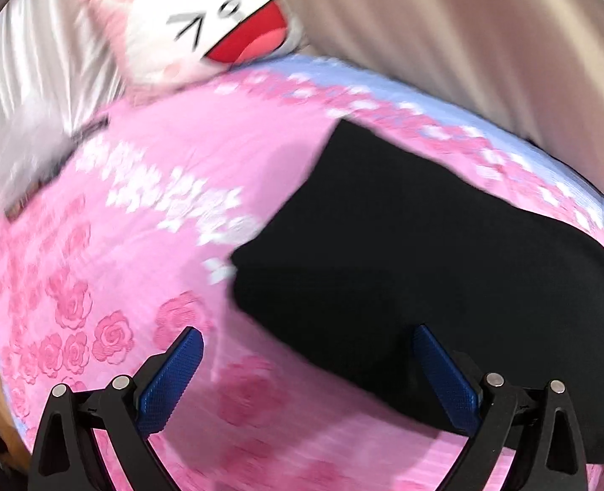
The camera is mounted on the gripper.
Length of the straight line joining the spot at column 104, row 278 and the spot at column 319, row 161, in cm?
approx. 18.1 centimetres
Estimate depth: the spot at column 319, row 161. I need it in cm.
approx. 17.2 centimetres
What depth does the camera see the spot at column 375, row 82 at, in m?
approx. 0.392 metres
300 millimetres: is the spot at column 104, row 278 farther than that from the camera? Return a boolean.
false
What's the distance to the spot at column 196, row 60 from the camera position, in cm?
approx. 34.3 centimetres
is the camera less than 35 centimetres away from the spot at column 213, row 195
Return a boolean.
true
